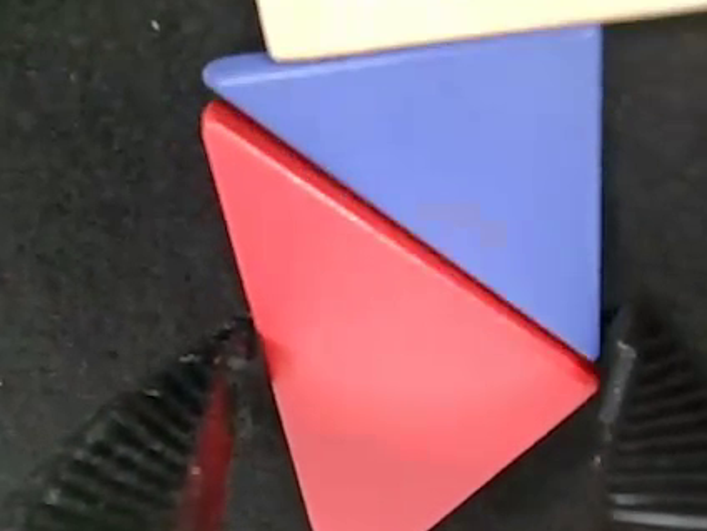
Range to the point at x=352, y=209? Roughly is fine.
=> I'd estimate 10 cm.
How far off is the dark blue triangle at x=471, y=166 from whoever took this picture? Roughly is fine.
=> Depth: 10 cm.
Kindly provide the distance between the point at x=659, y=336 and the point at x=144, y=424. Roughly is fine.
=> Straight line: 7 cm.
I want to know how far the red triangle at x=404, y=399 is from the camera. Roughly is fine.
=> 12 cm, roughly.
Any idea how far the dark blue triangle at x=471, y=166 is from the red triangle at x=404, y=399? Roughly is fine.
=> Around 4 cm, point to point.
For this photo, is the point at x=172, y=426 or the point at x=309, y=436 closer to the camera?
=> The point at x=172, y=426 is in front.
